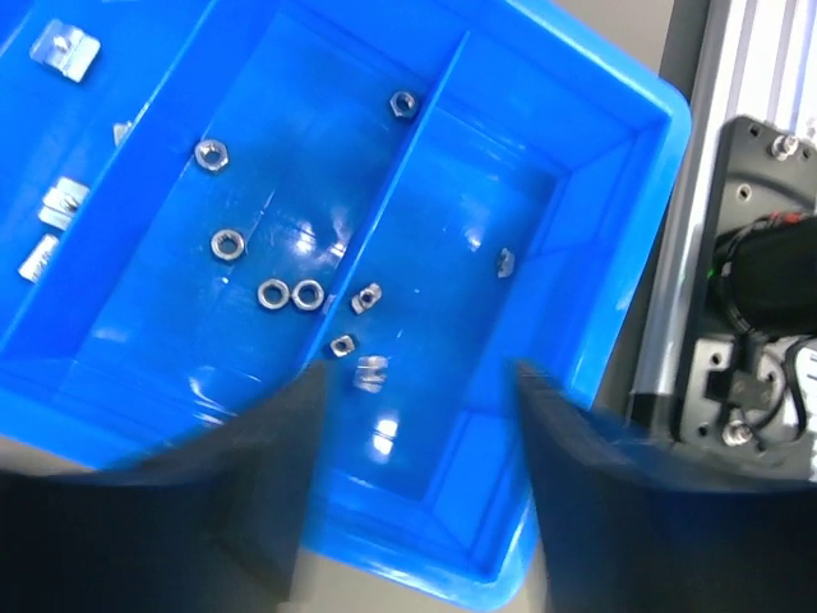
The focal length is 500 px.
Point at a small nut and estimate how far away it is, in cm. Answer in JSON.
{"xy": [211, 152], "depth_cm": 21.9}
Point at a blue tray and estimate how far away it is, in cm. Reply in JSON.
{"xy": [543, 146], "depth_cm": 24.3}
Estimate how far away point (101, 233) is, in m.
0.171
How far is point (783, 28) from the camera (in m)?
0.320
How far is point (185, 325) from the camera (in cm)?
21.2
